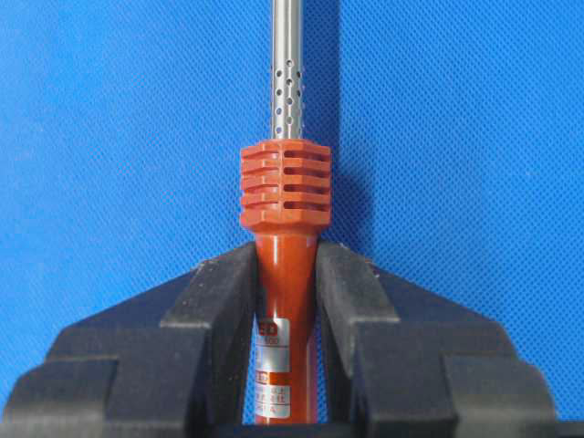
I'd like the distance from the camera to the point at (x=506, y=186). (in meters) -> The depth is 0.161 m.
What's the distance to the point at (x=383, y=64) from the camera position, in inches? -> Somewhere near 6.6 in.
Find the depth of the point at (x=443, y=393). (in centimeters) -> I'd say 7.1 cm.
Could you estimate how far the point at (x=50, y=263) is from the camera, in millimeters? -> It's 168 mm away.
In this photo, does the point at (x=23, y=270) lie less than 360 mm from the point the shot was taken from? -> yep
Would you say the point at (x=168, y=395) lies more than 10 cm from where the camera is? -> nope
